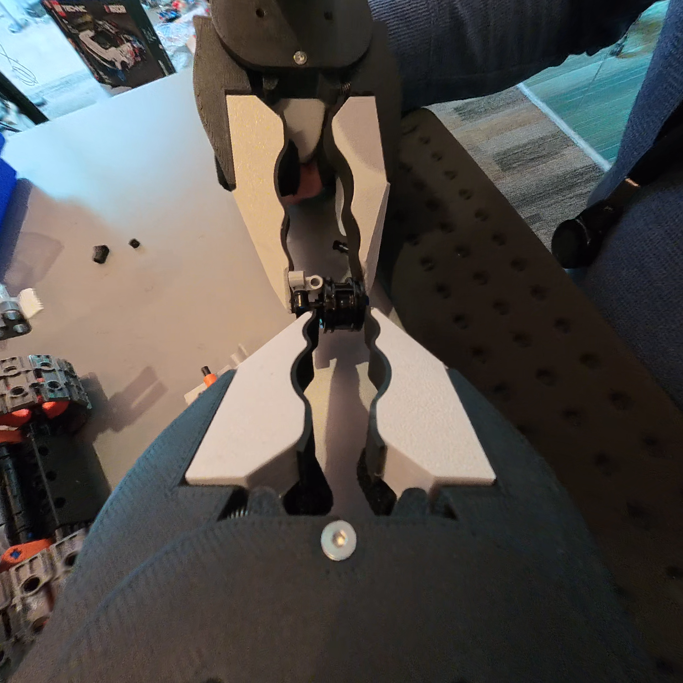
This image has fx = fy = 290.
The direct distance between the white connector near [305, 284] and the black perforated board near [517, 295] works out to 12.1 centimetres.
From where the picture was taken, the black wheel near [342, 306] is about 14.4 centimetres away.
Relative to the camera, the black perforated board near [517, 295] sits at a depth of 16.4 centimetres.
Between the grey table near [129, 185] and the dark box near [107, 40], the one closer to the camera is the grey table.
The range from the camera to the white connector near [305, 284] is 14.4 centimetres.
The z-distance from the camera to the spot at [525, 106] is 172.5 centimetres.
